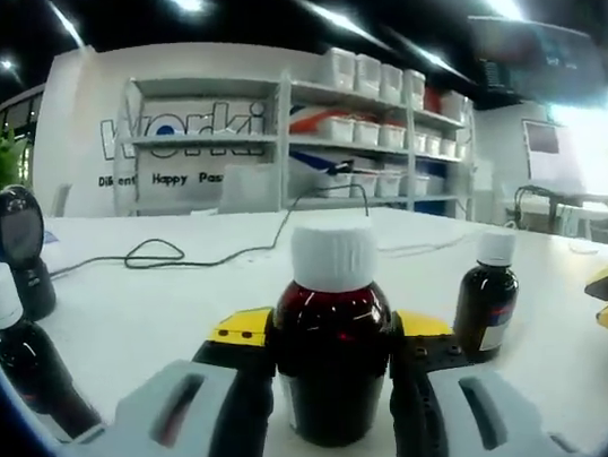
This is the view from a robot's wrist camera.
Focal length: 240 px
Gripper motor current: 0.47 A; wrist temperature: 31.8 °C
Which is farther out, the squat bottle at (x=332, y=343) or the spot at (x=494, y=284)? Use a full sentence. Between the spot at (x=494, y=284) and the squat bottle at (x=332, y=343), the one that lies farther from the camera is the spot at (x=494, y=284).
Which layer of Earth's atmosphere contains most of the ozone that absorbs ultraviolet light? Most of the ozone is found in the stratosphere.
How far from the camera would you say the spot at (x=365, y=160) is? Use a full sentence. The spot at (x=365, y=160) sits 105.3 inches from the camera.
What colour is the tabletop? The tabletop is white.
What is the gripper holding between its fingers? A dark bottle with a white cap
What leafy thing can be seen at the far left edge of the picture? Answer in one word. Plant
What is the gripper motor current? 0.47 A
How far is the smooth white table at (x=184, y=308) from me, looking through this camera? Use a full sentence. Relative to the camera, the smooth white table at (x=184, y=308) sits at a depth of 8.7 inches.
